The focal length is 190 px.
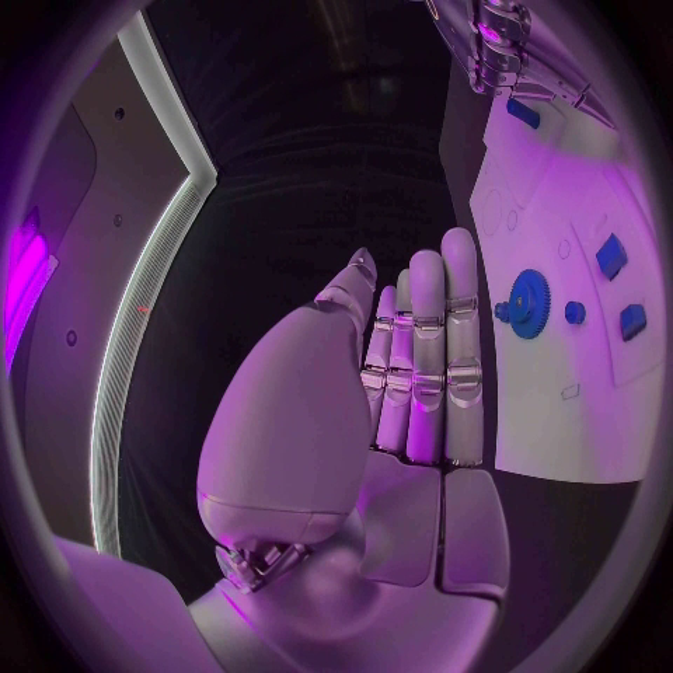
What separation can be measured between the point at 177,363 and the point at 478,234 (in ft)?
4.13

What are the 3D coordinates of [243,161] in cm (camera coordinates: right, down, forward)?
(-78.1, -113.9, 118.1)

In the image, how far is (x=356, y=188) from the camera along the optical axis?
2.727ft

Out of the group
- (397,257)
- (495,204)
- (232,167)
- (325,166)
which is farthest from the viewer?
(232,167)

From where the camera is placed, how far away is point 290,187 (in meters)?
0.94

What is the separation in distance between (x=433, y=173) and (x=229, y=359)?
1235 mm

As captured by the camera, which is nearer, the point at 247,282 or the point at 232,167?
the point at 247,282

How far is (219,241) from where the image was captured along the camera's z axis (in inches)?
37.74

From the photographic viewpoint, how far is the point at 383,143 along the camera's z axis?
884mm

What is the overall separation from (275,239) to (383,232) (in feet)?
1.66

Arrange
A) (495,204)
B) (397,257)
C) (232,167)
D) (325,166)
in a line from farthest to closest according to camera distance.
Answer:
1. (232,167)
2. (325,166)
3. (397,257)
4. (495,204)

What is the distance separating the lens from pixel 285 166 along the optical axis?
1.01 metres

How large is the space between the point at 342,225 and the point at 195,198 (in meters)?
1.39

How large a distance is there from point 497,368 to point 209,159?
2205mm

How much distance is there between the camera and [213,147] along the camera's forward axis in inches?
47.29

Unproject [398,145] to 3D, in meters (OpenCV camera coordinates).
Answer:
(0.348, -0.892, 0.858)

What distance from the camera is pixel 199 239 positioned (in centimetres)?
103.3

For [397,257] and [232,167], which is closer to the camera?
[397,257]

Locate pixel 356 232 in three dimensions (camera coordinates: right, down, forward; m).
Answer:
(0.075, -0.357, 0.761)

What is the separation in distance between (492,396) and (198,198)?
1.98 meters

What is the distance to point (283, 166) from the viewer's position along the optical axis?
101.3 cm

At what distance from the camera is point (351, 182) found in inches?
33.41
